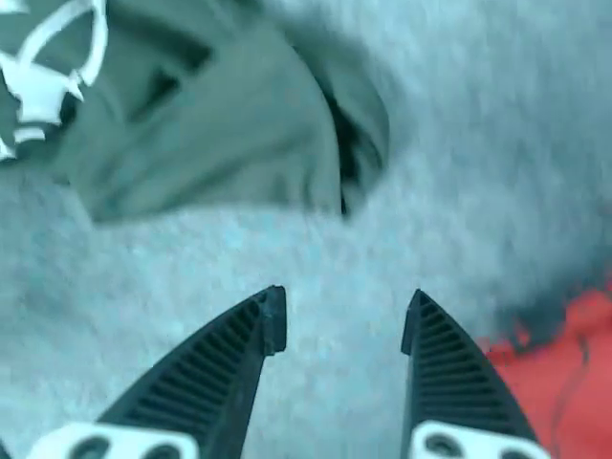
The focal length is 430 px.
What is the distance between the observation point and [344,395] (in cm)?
25.4

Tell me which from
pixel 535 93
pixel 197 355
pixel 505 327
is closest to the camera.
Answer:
pixel 197 355

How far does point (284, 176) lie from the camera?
0.21 m

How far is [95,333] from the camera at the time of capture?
243 mm

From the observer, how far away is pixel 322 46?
200 mm

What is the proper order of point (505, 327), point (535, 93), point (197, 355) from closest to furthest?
1. point (197, 355)
2. point (535, 93)
3. point (505, 327)

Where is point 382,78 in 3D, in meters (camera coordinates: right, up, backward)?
(0.032, 0.072, -0.204)

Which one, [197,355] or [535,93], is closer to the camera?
[197,355]

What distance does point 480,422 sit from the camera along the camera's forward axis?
81 mm

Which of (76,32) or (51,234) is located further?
(51,234)

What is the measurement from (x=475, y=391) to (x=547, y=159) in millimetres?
165

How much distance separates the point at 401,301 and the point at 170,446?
18.0cm

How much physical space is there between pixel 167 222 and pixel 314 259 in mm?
79

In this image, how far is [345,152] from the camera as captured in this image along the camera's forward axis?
209mm

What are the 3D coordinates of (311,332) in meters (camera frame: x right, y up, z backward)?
(-0.002, -0.058, -0.242)

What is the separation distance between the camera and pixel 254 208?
222 mm

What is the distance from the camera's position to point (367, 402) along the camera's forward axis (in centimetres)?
25.5

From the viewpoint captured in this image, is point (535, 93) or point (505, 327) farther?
point (505, 327)

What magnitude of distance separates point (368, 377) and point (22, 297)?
19.8 cm

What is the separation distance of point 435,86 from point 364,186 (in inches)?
2.27

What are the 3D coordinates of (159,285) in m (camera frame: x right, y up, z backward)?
(-0.085, -0.030, -0.235)

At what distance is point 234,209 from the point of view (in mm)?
223

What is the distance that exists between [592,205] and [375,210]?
0.361ft
